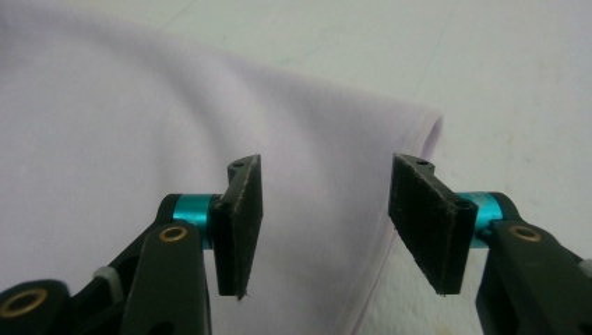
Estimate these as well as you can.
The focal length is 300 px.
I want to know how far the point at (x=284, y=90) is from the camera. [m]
About 0.19 meters from the camera.
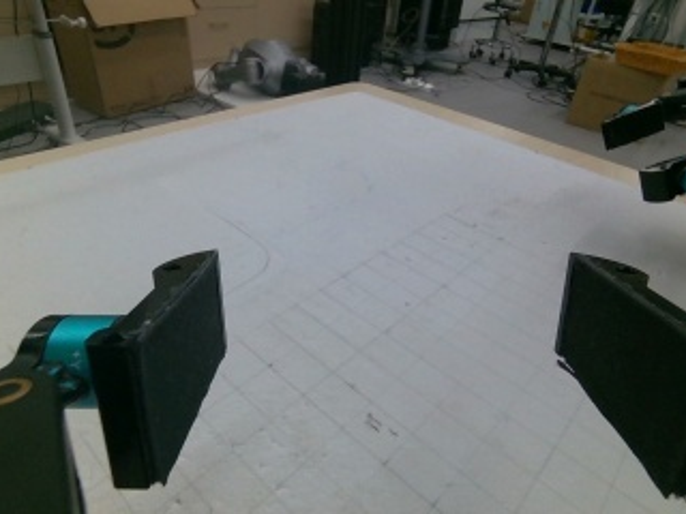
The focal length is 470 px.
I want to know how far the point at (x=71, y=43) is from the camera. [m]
About 2.05 meters from the camera.
